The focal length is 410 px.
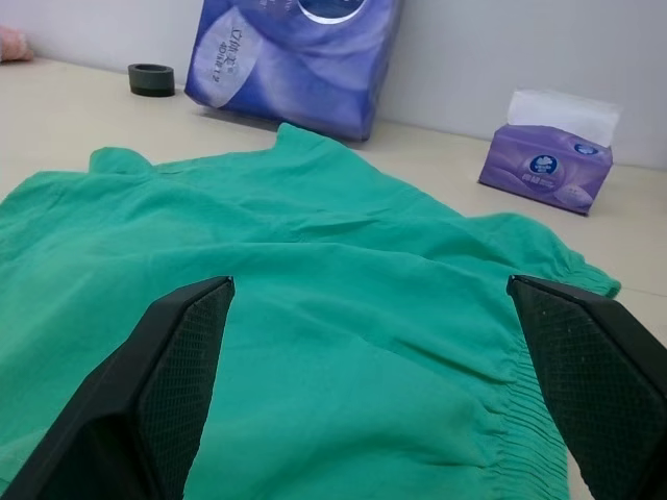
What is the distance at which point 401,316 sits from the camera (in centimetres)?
22.1

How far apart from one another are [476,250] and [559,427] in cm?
21.4

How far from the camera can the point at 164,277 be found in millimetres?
215

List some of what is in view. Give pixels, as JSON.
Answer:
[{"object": "gathered waistband", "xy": [525, 410]}]

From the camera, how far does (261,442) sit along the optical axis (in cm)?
14.6

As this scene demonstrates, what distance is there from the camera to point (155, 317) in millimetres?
75

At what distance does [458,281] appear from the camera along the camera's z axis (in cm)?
24.1

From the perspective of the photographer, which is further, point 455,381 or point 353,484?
point 455,381

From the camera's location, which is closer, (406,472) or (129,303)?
(406,472)

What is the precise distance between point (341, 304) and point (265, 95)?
0.381m

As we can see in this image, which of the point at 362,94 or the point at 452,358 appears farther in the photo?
the point at 362,94

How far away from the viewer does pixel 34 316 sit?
0.192 meters

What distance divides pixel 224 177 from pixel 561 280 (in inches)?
11.09

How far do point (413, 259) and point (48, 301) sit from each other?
7.68 inches

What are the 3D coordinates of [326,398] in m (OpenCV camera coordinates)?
(-0.001, 0.060, 0.167)

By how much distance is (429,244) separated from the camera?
28.4 centimetres

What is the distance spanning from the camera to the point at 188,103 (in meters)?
0.596

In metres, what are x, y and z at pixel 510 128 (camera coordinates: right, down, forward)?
(0.202, -0.135, 0.454)
